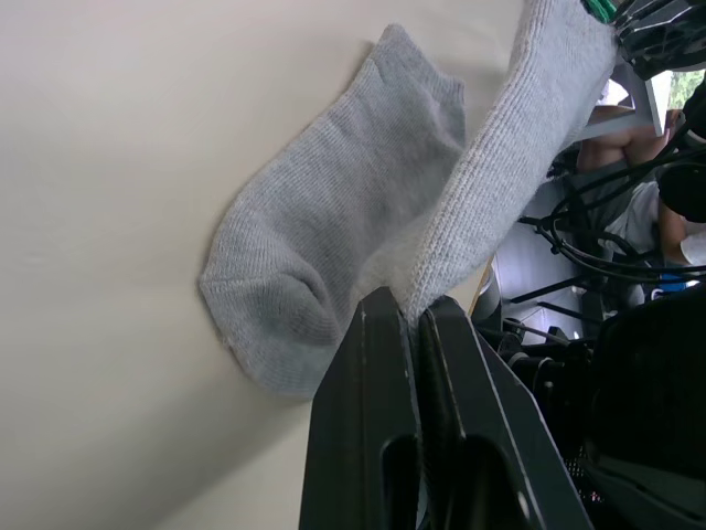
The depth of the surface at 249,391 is 0.11 meters.
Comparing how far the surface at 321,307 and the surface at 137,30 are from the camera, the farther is the surface at 321,307.
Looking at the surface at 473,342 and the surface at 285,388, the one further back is the surface at 285,388.
